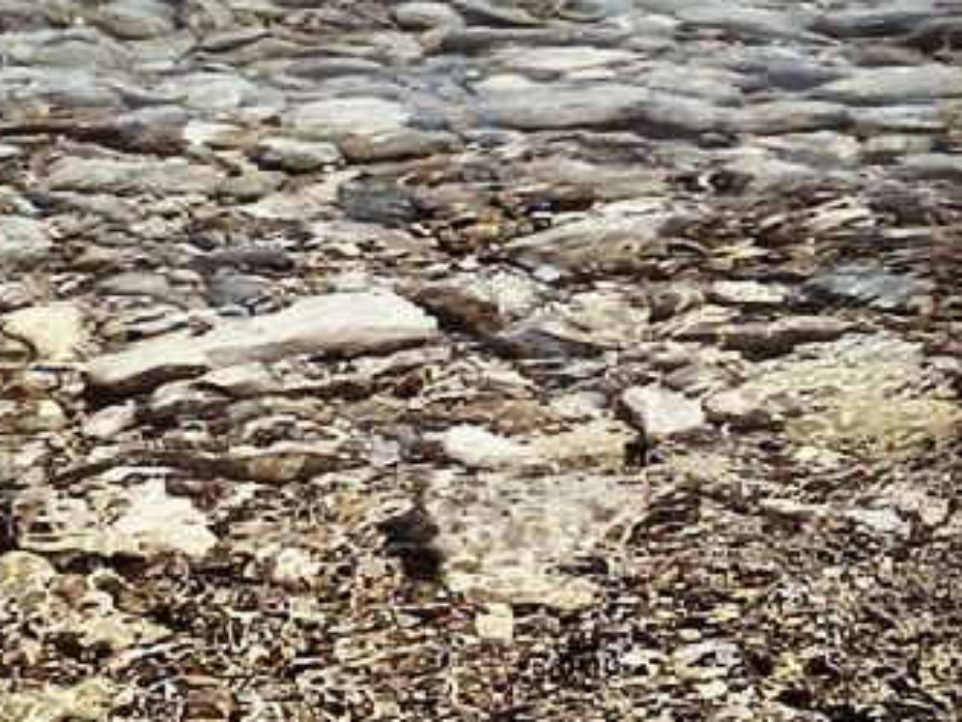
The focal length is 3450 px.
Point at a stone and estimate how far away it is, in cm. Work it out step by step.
Location: (268, 340)
Edges: (88, 372), (436, 320)
Apparent size = sqrt((436 - 88)^2 + (372 - 320)^2) = 352 px
True size ≈ 38.0 cm
Distance = focal length * true size / apparent size = 3450 * 38.0 / 352 = 372.4 cm
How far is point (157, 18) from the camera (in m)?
4.762
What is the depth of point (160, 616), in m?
3.221
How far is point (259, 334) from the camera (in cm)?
373.0
